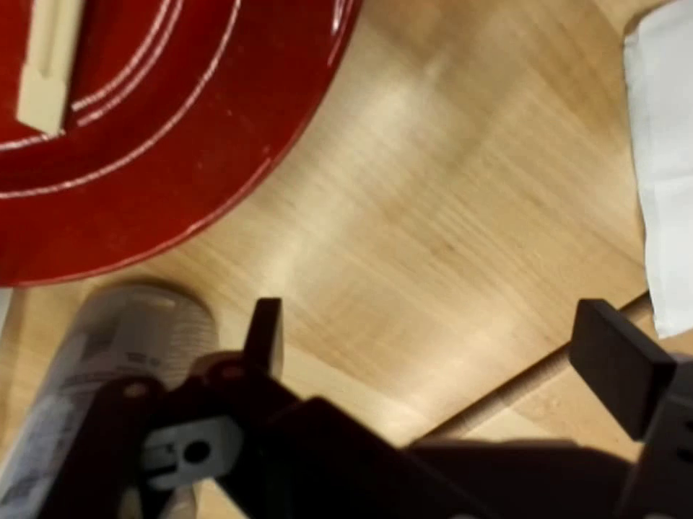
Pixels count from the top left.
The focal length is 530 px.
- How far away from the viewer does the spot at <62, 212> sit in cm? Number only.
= 18.2
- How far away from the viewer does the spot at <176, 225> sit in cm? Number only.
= 18.5
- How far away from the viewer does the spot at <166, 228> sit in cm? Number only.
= 18.6
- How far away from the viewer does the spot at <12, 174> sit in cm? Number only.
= 17.7
